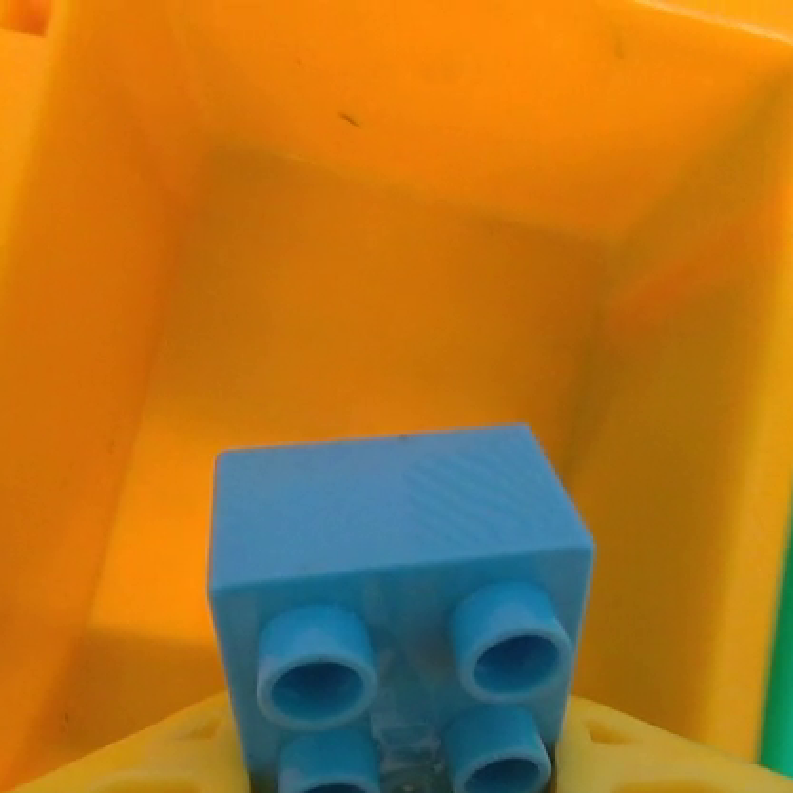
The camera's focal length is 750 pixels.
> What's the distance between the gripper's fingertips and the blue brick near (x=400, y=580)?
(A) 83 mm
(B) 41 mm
(B) 41 mm
